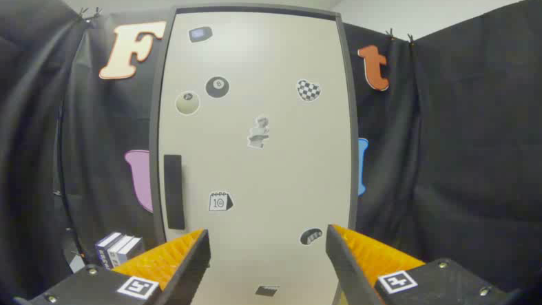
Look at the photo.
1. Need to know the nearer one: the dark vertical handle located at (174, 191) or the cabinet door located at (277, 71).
the dark vertical handle
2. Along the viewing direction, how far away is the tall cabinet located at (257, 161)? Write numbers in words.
thirty-eight centimetres
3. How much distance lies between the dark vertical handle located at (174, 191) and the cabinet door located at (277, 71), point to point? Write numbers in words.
thirty centimetres
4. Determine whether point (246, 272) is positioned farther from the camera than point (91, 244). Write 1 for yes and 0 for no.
0
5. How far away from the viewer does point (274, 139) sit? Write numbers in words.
thirty-nine centimetres
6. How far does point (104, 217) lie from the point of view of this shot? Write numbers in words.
seventy-seven centimetres
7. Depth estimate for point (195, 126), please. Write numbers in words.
thirty-seven centimetres
